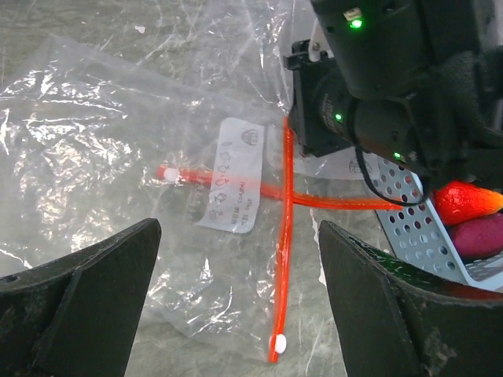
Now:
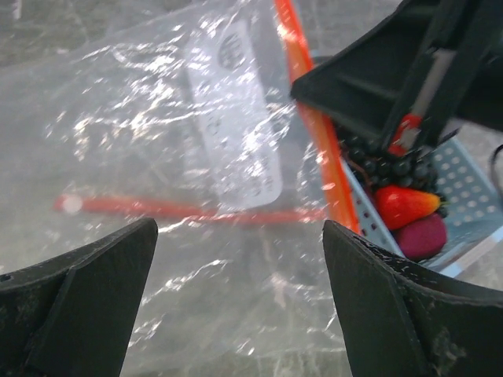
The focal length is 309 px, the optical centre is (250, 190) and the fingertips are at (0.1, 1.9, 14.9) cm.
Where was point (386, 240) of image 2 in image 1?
[440, 235]
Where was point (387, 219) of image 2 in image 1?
[443, 214]
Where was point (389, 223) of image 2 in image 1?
[445, 218]
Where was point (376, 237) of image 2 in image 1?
[430, 231]
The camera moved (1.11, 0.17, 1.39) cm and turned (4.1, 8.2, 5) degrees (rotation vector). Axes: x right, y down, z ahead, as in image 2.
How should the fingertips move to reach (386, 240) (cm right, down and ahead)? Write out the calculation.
Match in image 1: (440, 235)
Lens distortion: small
Corrected for the turn = (440, 235) rotated by (-4.1, -8.2, -5) degrees = (389, 240)
Disparity in x = 389 - 386 = 3 px, too small to triangulate
Estimated depth ≈ 28.7 cm
Right of the camera = (x - centre x) * depth / focal length = (386 - 250) * 28.7 / 309 = 12.6 cm
Down from the camera = (y - centre y) * depth / focal length = (240 - 190) * 28.7 / 309 = 4.6 cm
Offset = (right, down, depth) - fingertips = (12.6, 4.6, 28.7) - (0.1, 1.9, 14.9) = (12.5, 2.7, 13.8) cm
Would closing now pinch that exact spot? no
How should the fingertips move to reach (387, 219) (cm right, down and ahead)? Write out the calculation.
Match in image 1: (443, 214)
Lens distortion: small
Corrected for the turn = (443, 214) rotated by (-4.1, -8.2, -5) degrees = (389, 220)
Disparity in x = 389 - 387 = 2 px, too small to triangulate
Estimated depth ≈ 35.6 cm
Right of the camera = (x - centre x) * depth / focal length = (387 - 250) * 35.6 / 309 = 15.8 cm
Down from the camera = (y - centre y) * depth / focal length = (219 - 190) * 35.6 / 309 = 3.3 cm
Offset = (right, down, depth) - fingertips = (15.8, 3.3, 35.6) - (0.1, 1.9, 14.9) = (15.7, 1.4, 20.7) cm
Would closing now pinch that exact spot? no
